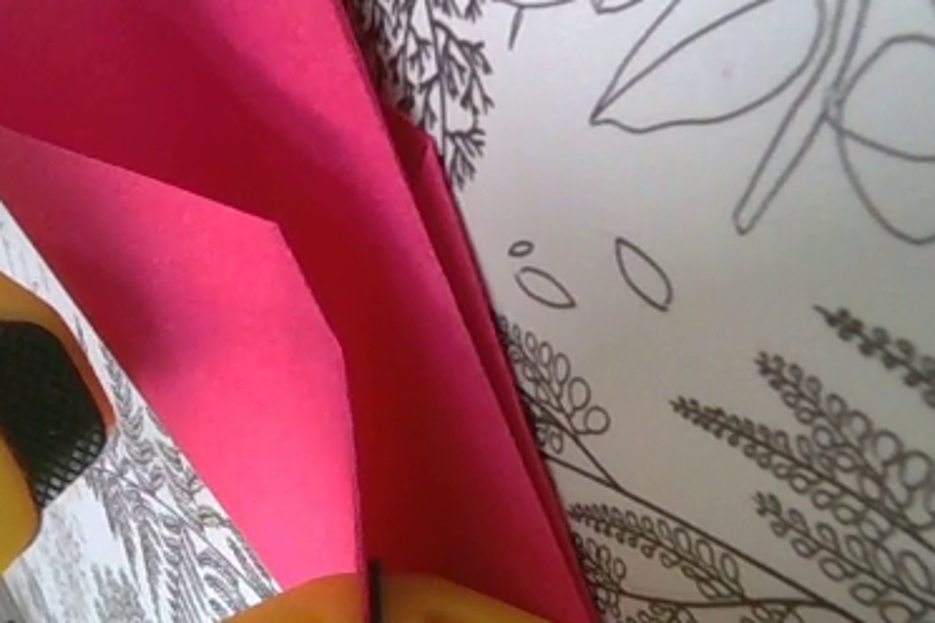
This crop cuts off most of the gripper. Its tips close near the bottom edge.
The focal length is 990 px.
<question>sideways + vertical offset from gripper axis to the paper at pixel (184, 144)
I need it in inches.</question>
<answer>0.8 inches to the left, 1.5 inches up.</answer>
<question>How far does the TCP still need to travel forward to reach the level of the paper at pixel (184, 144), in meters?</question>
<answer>About 0.030 meters.</answer>
